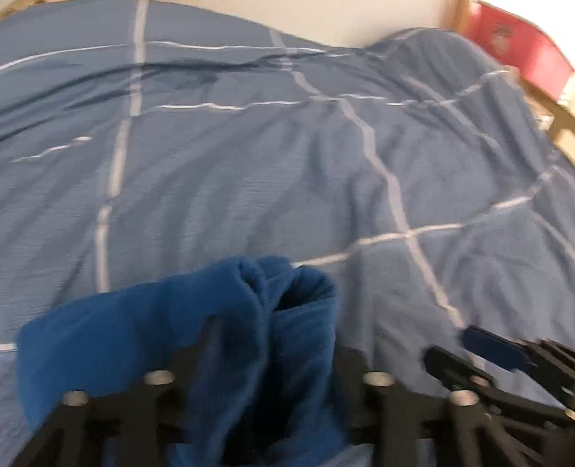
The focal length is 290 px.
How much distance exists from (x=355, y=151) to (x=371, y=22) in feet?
2.53

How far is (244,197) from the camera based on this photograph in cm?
26.4

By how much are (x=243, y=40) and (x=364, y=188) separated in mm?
461

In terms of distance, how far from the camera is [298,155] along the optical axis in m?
0.31

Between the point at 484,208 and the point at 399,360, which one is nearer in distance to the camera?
the point at 399,360

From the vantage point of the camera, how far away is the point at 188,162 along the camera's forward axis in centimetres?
28.9

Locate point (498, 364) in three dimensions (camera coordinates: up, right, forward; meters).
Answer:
(-0.082, 0.141, 0.140)

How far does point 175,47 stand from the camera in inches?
16.79

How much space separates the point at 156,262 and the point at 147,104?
0.919 ft

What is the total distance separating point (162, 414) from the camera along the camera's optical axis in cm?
5.6

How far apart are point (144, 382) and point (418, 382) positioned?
212 mm

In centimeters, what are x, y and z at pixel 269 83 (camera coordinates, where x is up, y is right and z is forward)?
(27.1, -3.0, 47.9)

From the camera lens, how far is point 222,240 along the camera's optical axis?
0.24 meters

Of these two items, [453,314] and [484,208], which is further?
[484,208]

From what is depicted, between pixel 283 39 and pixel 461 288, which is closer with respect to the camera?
pixel 461 288

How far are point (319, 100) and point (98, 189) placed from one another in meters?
0.35

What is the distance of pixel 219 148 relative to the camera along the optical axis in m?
0.31

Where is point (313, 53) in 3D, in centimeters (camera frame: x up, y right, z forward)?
(45.0, 7.1, 62.8)

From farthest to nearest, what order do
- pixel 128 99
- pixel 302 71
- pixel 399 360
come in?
pixel 302 71 → pixel 128 99 → pixel 399 360

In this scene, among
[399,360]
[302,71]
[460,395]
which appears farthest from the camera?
[302,71]

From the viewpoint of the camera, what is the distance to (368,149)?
358 millimetres

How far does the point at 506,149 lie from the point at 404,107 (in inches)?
9.60

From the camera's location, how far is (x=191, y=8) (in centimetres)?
43.9
